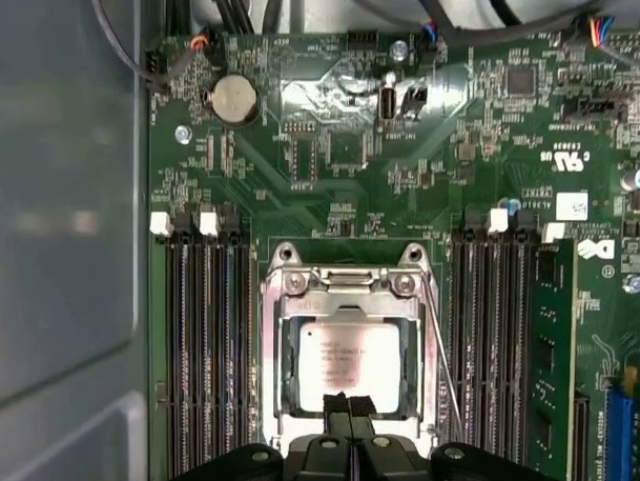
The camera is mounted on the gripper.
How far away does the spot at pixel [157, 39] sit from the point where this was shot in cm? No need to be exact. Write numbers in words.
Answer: nineteen centimetres
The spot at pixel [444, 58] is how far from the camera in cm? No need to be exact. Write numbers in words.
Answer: eighteen centimetres
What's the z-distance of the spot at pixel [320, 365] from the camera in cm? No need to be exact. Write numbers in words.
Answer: seventeen centimetres
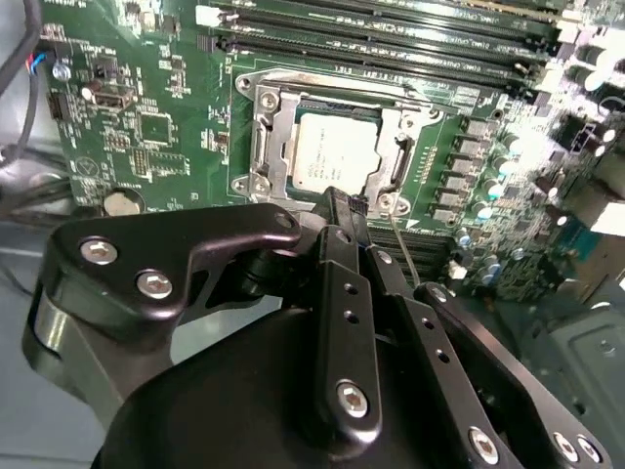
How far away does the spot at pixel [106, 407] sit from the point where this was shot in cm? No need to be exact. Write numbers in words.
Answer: six centimetres
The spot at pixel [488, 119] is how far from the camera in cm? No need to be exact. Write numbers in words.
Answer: nineteen centimetres
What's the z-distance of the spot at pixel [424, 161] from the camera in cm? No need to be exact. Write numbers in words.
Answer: twenty-one centimetres
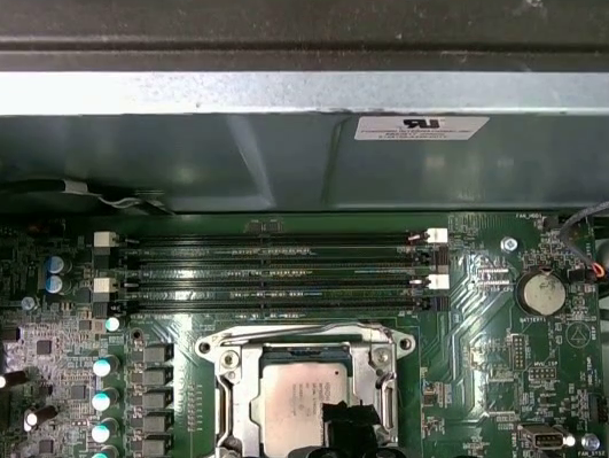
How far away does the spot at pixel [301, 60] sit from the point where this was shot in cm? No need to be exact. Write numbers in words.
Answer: seven centimetres
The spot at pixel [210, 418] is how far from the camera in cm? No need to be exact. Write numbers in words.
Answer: twenty-one centimetres
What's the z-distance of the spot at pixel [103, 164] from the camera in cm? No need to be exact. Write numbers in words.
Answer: fifteen centimetres
